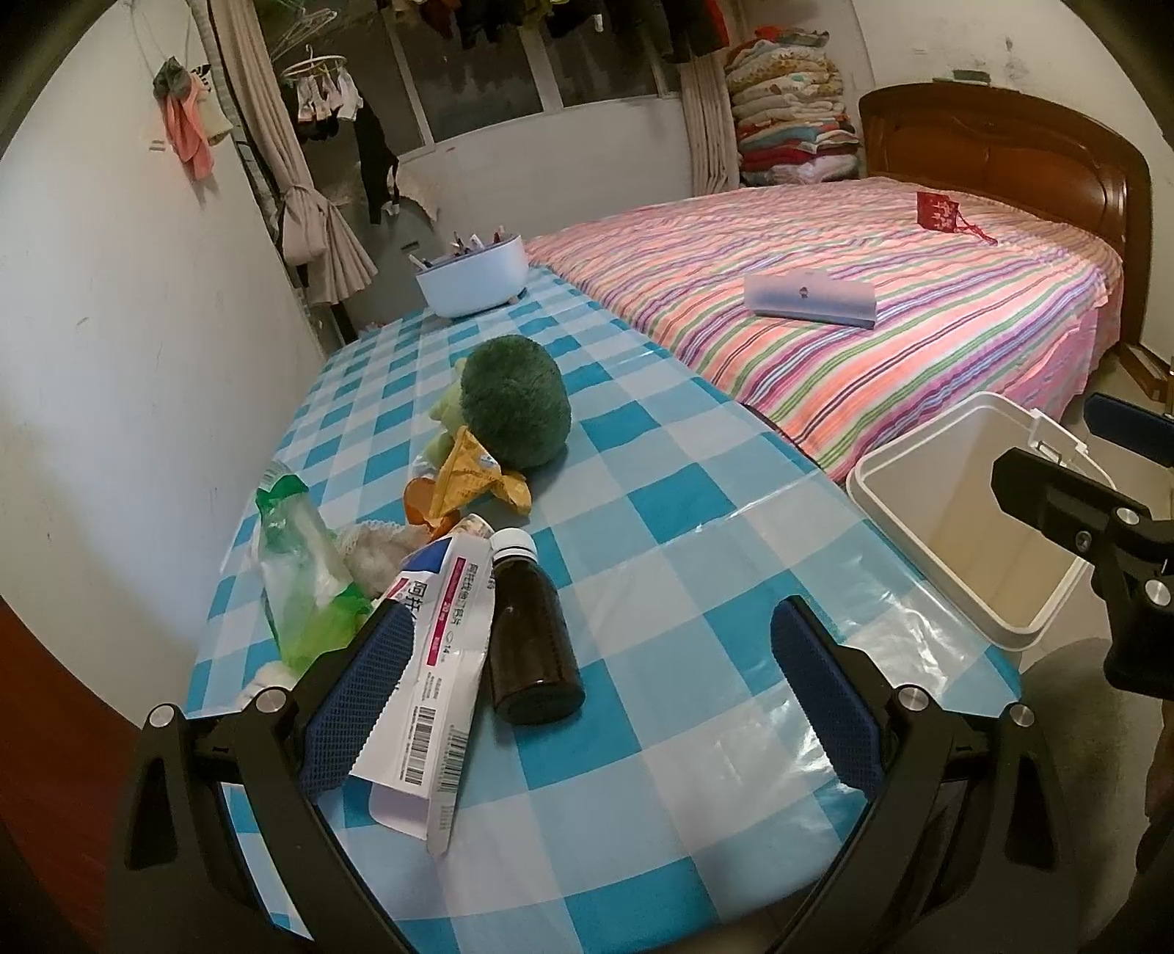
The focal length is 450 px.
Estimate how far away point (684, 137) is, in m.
2.29
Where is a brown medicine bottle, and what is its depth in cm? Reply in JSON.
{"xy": [533, 632], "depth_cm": 20.1}
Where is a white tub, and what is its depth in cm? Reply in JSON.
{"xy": [474, 283], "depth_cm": 72.8}
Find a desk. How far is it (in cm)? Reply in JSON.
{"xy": [661, 529], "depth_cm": 27.9}
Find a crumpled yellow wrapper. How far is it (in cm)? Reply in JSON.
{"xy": [474, 478], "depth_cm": 29.6}
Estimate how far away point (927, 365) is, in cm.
35.6
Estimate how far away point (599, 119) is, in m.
2.12
